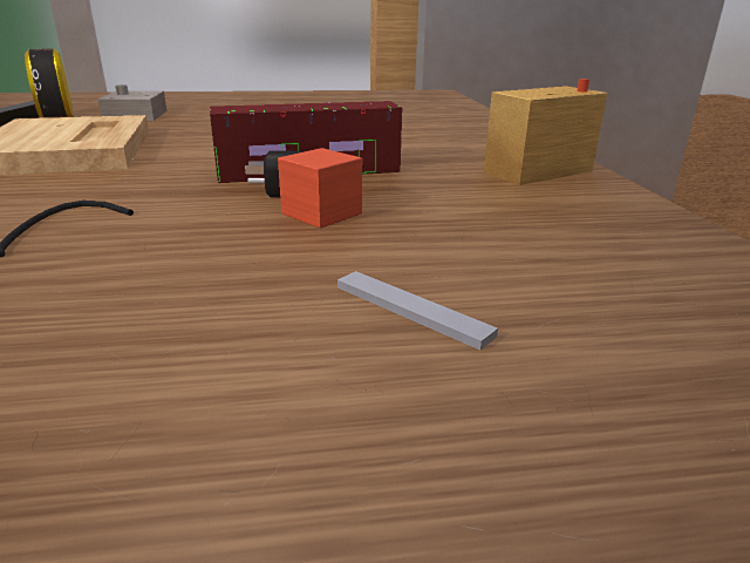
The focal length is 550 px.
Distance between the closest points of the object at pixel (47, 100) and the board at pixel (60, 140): 4 cm
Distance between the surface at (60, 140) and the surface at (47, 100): 17 cm
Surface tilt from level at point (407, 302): 1 degree
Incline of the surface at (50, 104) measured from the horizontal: 68 degrees
